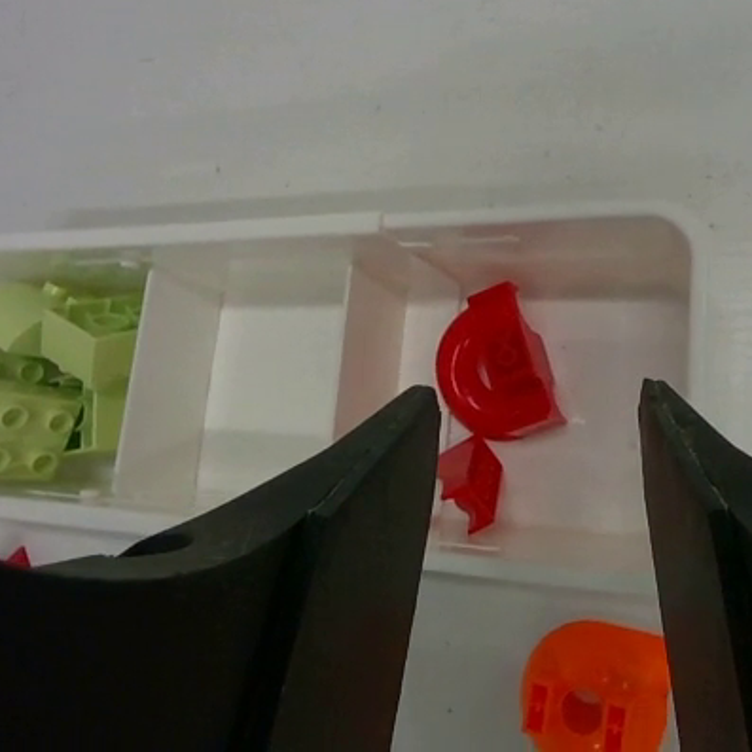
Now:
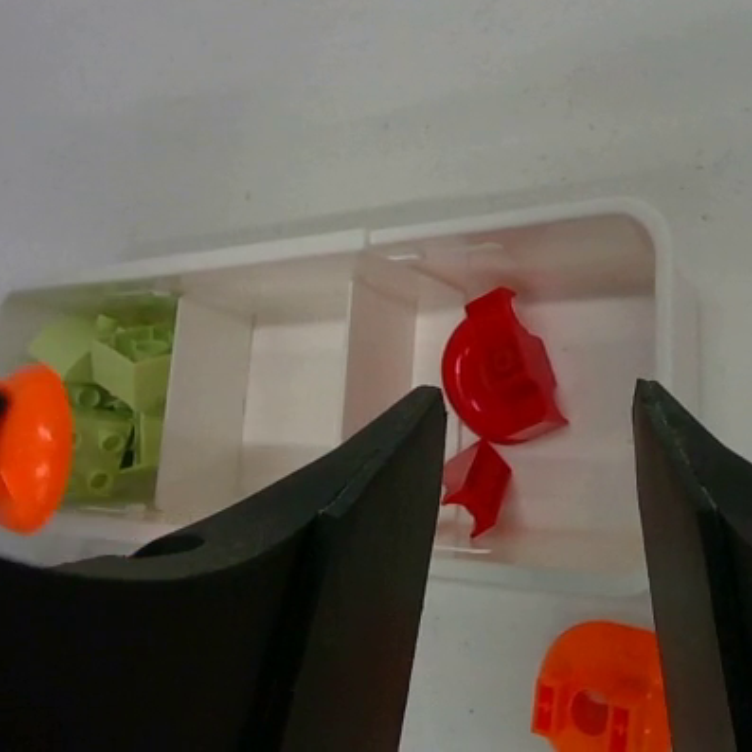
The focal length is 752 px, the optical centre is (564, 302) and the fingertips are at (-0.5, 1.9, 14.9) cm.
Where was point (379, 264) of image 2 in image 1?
[383, 249]
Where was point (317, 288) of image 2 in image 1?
[305, 270]
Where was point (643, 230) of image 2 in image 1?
[679, 234]
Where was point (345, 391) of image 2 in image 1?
[339, 380]
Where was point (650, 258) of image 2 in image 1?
[683, 262]
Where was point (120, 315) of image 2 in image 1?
[69, 285]
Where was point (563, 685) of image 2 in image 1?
[555, 684]
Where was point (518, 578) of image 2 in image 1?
[508, 575]
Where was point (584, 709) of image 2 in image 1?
[575, 708]
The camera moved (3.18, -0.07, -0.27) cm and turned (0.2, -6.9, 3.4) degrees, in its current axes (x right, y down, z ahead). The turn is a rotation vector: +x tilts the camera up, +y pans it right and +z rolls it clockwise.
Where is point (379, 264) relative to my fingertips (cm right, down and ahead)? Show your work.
Match in image 1: (383, 249)
Lens distortion: small
Corrected for the turn = (383, 249) rotated by (-0.2, 6.9, -3.4) degrees = (474, 261)
Parallax in x = 474 - 379 = 95 px
Pixels from centre = 474 - 564 = -90 px
Depth = (focal length * move right - pixels from centre * move ahead) / parallax = (752 * 3.18 - (-90) * (-0.27)) / 95 = (2391.36 - 24.3) / 95 = 2367.06 / 95 = 24.9 cm
Right of the camera = (x - centre x) * depth / focal length = (379 - 564) * 24.9 / 752 = -6.1 cm
Down from the camera = (y - centre y) * depth / focal length = (264 - 302) * 24.9 / 752 = -1.3 cm
From the fingertips = (right, down, depth) - fingertips = (-6.1, -1.3, 24.9) - (-0.5, 1.9, 14.9) = (-5.6, -3.2, 10.0) cm
Is that point where the fingertips would close? no
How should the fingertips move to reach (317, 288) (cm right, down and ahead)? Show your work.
Match in image 1: (305, 270)
Lens distortion: small
Corrected for the turn = (305, 270) rotated by (-0.2, 6.9, -3.4) degrees = (401, 286)
Parallax in x = 401 - 317 = 84 px
Pixels from centre = 401 - 564 = -163 px
Depth = (focal length * move right - pixels from centre * move ahead) / parallax = (752 * 3.18 - (-163) * (-0.27)) / 84 = (2391.36 - 44.01) / 84 = 2347.35 / 84 = 27.9 cm
Right of the camera = (x - centre x) * depth / focal length = (317 - 564) * 27.9 / 752 = -9.2 cm
Down from the camera = (y - centre y) * depth / focal length = (288 - 302) * 27.9 / 752 = -0.5 cm
From the fingertips = (right, down, depth) - fingertips = (-9.2, -0.5, 27.9) - (-0.5, 1.9, 14.9) = (-8.7, -2.4, 13.0) cm
Is that point where the fingertips would close? no
